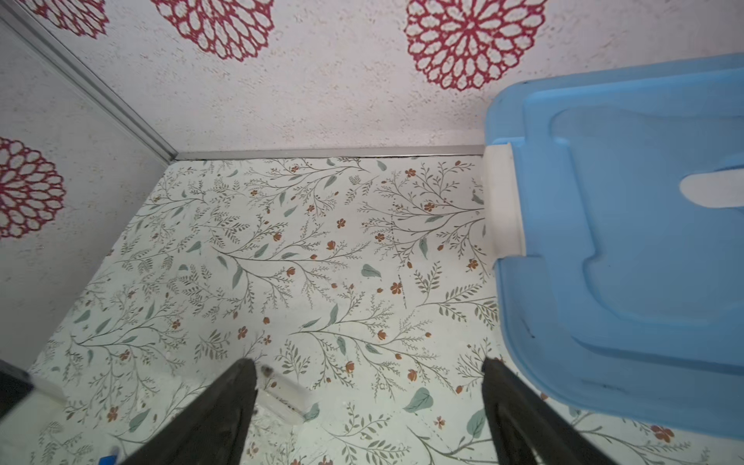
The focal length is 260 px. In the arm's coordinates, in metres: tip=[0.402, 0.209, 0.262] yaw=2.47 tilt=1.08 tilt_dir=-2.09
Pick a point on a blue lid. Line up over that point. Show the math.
Blue lid: at (621, 297)
Spot straight below the gripper: (425, 399)
Gap right in the image ~ 0.127 m
Gap up in the image ~ 0.037 m
Image right, in the arm's axes = (cos(yaw), sin(yaw)) = (cos(2.47), sin(2.47)) = (-0.783, 0.622)
Image up, in the arm's axes = (-sin(yaw), cos(yaw)) = (-0.622, -0.783)
Move = gap right * image right + gap up * image up = 0.127 * (-0.783, 0.622) + 0.037 * (-0.622, -0.783) = (-0.122, 0.050) m
New position = tip + move = (0.402, 0.209) + (-0.122, 0.050) = (0.280, 0.259) m
Length of the move = sqrt((-0.122)**2 + 0.050**2) = 0.132 m
Lined up before the move (within 0.02 m)? 0.132 >= 0.02, so no
